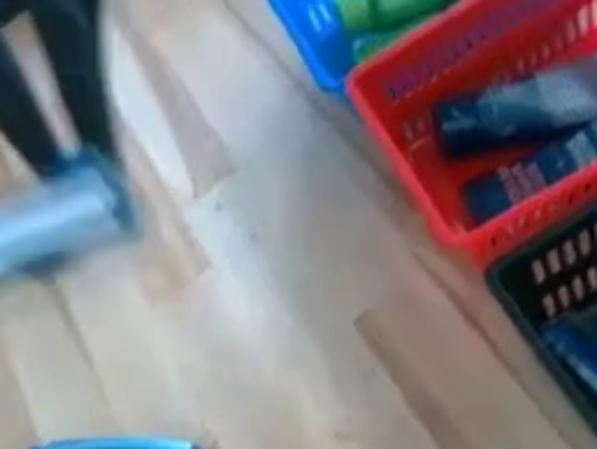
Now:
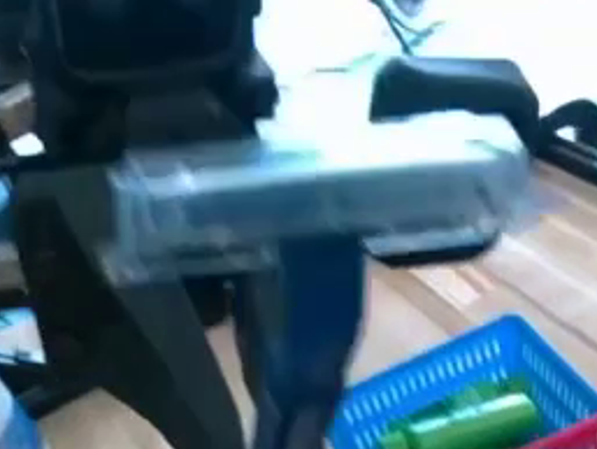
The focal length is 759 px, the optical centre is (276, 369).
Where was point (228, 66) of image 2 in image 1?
moved
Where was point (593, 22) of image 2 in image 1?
out of view
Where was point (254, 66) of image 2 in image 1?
moved
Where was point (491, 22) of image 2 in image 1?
out of view
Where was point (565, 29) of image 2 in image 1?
out of view
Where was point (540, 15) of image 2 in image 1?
out of view
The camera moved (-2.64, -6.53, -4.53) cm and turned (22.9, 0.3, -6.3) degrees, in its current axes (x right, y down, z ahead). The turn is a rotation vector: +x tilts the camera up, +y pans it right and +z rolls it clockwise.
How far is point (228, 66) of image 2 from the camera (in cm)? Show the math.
Match in image 1: it moved, so can't triangulate
Depth by eye ≈ 17.8 cm
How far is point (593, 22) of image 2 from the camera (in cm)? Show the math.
Match in image 1: out of view, so can't triangulate
Depth by eye ≈ 311.6 cm
